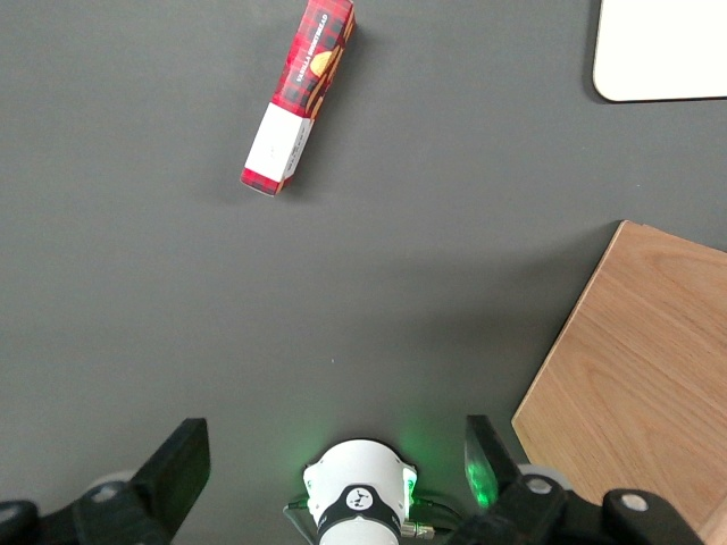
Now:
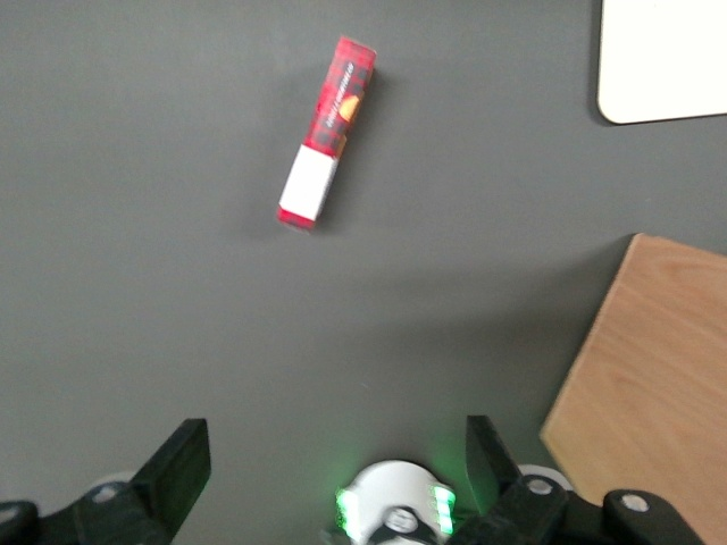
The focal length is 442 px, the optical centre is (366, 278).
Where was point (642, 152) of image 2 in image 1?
[635, 134]
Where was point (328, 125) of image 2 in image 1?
[298, 80]
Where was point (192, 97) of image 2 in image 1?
[159, 43]
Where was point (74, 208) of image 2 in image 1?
[30, 157]
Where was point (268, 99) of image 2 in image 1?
[241, 51]
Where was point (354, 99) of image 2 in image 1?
[327, 53]
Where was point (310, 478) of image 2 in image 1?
[274, 452]
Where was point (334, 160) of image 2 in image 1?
[305, 120]
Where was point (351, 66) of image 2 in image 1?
[325, 16]
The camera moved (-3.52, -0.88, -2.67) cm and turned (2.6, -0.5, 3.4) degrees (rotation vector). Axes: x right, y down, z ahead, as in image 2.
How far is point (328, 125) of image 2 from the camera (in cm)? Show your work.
In image 1: (298, 80)
Lens distortion: small
With the camera's turn undone = (298, 80) rotated by (-2.6, 0.5, -3.4) degrees = (292, 108)
Shift in x = 292 − 328 = -36 px
Pixels from centre = 292 − 366 = -74 px
Depth = (focal length × move right − pixels from centre × move ahead) ÷ shift = (442 × (-3.52) − (-74) × (-2.67)) ÷ (-36) = (-1555.84 − 197.58) ÷ (-36) = -1753.42 ÷ (-36) = 48.7 cm
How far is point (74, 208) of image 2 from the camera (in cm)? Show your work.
In image 1: (30, 157)
Lens distortion: small
With the camera's turn undone = (30, 157) rotated by (-2.6, 0.5, -3.4) degrees = (34, 199)
Shift in x = 34 − 74 = -40 px
Pixels from centre = 34 − 366 = -332 px
Depth = (focal length × move right − pixels from centre × move ahead) ÷ shift = (442 × (-3.52) − (-332) × (-2.67)) ÷ (-40) = (-1555.84 − 886.44) ÷ (-40) = -2442.28 ÷ (-40) = 61.1 cm
